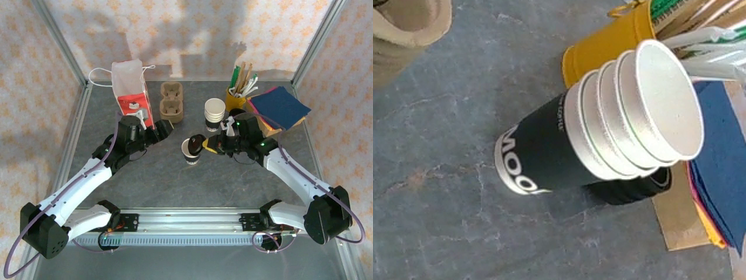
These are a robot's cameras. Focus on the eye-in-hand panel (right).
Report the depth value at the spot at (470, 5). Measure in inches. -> Approx. 17.6 in
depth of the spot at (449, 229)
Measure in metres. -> Approx. 0.346 m
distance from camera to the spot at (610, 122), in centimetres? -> Approx. 31.5 cm
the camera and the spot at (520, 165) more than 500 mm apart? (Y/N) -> N
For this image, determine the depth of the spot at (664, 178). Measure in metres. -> Approx. 0.485 m
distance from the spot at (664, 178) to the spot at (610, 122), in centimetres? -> Approx. 19.4 cm
